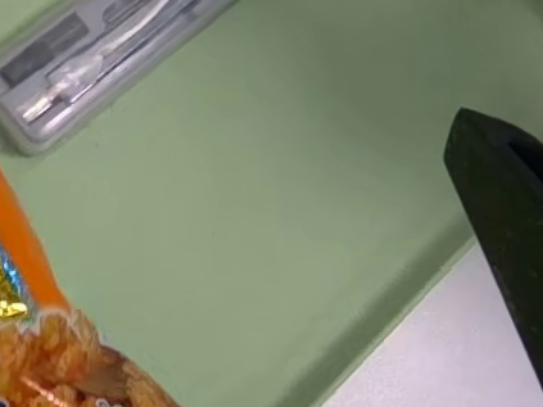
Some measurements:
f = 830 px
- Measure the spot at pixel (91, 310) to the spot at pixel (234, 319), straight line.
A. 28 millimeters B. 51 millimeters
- B
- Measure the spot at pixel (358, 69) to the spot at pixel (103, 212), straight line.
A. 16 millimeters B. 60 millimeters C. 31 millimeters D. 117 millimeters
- D
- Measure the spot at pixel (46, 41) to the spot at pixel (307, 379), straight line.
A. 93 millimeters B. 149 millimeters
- B
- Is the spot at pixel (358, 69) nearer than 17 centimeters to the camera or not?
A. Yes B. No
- B
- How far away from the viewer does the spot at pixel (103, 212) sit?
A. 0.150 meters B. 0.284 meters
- B
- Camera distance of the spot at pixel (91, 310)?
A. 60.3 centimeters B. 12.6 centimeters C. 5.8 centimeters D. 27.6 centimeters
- D
